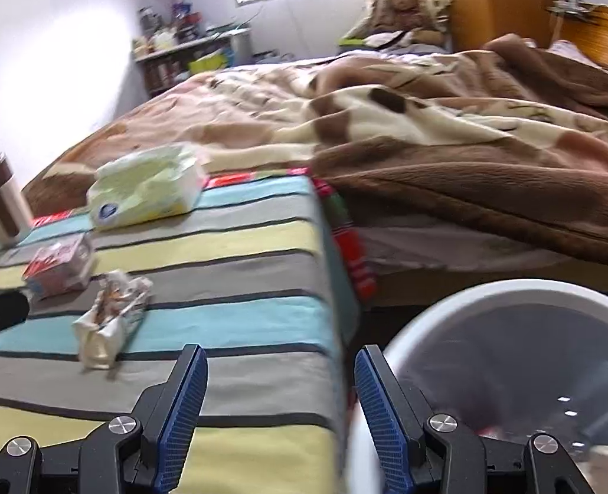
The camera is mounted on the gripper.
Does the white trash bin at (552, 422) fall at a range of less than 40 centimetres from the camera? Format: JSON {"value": true}
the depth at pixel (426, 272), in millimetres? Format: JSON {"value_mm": 484}
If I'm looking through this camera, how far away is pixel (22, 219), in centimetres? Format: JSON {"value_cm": 41.6}
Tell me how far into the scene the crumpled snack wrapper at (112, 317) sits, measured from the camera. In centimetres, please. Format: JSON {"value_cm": 23.0}
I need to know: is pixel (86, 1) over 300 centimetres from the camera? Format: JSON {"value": false}
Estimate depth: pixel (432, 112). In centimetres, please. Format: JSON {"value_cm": 61.4}
